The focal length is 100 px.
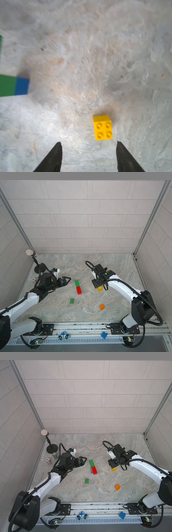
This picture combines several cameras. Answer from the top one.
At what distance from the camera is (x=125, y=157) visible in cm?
6.9

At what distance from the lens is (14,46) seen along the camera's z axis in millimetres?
217

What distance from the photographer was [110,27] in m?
0.214

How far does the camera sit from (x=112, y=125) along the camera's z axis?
21.0cm

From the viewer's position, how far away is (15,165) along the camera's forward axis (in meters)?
0.212

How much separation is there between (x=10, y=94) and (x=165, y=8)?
349mm

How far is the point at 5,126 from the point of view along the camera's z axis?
8.41 inches

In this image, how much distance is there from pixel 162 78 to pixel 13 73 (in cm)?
32.6

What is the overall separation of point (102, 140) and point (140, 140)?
8.5 cm

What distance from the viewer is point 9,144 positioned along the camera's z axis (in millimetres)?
213

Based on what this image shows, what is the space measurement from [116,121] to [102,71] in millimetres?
108

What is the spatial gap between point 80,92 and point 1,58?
0.603 feet

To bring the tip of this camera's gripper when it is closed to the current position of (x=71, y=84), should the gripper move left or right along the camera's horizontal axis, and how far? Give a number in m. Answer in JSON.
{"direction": "left", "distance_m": 0.034}

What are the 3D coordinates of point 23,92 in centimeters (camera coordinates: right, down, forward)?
(-12.9, 1.2, 20.3)

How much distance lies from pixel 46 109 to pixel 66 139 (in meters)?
0.079

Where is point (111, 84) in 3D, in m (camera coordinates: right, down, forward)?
(0.056, -0.002, 0.212)

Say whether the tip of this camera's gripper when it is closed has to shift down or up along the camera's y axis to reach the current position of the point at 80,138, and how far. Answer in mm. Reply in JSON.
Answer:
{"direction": "down", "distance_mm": 53}

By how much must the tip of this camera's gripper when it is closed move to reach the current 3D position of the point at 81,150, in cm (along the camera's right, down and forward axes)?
(-1.2, 8.0, 11.8)

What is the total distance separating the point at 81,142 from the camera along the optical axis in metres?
0.211

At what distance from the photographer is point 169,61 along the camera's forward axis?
0.694 ft

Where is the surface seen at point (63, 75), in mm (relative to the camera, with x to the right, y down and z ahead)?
(-49, -22, 214)

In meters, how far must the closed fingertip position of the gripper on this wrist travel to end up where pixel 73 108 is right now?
0.124
